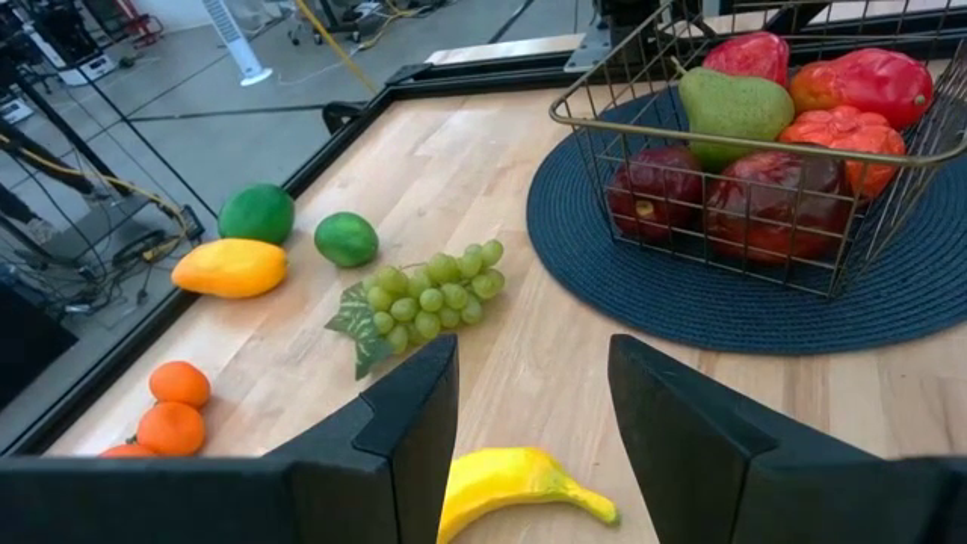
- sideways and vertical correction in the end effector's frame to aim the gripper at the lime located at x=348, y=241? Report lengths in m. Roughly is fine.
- 0.14 m left, then 0.07 m down
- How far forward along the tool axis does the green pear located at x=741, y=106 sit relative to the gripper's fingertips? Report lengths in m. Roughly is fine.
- 0.23 m
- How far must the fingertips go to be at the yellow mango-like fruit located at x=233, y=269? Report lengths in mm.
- 435 mm
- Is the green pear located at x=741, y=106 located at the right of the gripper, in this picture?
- yes
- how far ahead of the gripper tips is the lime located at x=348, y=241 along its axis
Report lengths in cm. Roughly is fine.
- 34 cm
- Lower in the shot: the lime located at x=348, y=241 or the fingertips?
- the fingertips
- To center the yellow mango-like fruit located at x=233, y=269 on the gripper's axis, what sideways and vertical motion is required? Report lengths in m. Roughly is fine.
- 0.25 m left, then 0.10 m down
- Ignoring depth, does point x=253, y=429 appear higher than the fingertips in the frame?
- no
